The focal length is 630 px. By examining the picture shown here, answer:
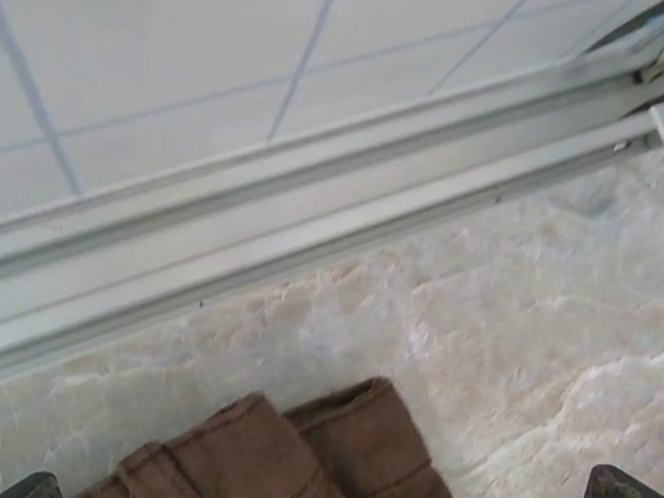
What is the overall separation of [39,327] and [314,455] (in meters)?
0.103

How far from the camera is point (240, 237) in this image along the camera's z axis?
25.4 cm

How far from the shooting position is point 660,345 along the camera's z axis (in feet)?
0.863

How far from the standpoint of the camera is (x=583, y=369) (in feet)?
0.822

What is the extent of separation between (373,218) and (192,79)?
0.293 feet

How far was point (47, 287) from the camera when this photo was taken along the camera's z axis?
0.227m

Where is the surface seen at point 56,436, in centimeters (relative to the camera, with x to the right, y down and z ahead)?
(-8.8, 6.0, 19.4)

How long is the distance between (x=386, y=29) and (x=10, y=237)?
6.25 inches

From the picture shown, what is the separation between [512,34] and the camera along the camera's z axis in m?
0.265

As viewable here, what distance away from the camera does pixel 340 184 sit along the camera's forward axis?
27.1cm

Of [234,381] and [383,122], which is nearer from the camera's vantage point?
[234,381]

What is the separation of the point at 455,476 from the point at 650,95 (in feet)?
0.756

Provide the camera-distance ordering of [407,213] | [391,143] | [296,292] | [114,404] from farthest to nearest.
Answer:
[391,143]
[407,213]
[296,292]
[114,404]

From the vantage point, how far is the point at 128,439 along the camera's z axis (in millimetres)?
200

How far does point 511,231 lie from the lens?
256 mm

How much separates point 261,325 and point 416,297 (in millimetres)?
60

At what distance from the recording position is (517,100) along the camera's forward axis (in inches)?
12.30

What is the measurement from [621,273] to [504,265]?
5.5 centimetres

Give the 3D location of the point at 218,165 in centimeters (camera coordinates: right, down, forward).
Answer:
(-4.8, -3.5, 26.5)

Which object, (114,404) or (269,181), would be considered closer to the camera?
(114,404)

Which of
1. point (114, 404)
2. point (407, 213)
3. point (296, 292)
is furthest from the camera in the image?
point (407, 213)

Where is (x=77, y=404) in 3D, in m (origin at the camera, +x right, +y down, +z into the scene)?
(-0.083, 0.050, 0.198)

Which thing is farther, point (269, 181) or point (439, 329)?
point (269, 181)
